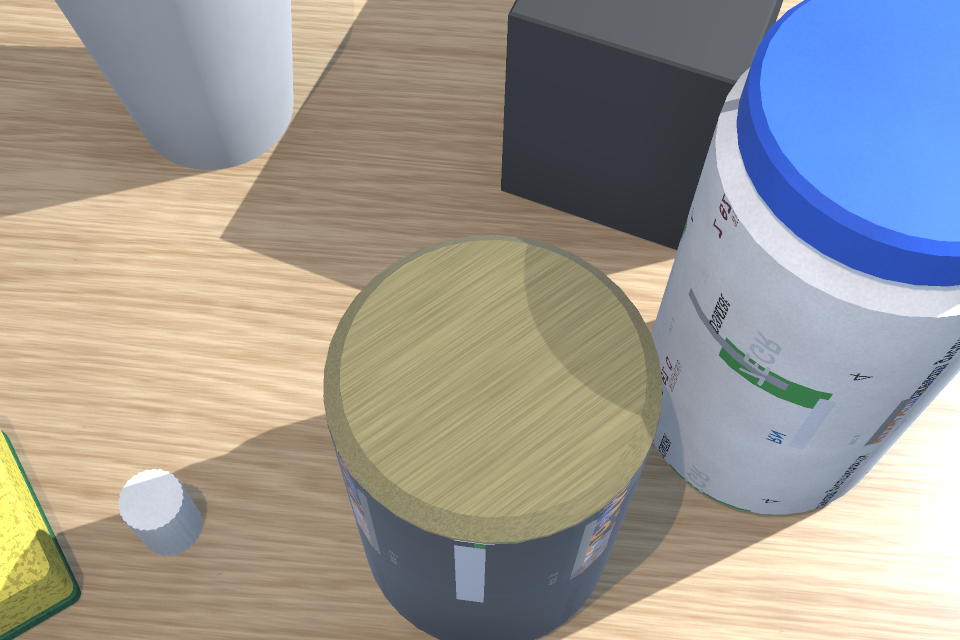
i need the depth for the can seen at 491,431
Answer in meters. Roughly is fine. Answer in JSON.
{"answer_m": 0.23}
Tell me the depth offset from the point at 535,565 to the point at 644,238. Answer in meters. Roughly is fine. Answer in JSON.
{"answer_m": 0.14}
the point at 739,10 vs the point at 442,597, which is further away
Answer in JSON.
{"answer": "point at 739,10"}
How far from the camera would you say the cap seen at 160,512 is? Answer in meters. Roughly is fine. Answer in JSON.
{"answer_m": 0.31}
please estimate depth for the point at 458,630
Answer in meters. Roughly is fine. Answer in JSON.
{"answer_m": 0.29}
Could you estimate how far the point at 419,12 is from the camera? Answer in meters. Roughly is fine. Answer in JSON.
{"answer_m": 0.43}
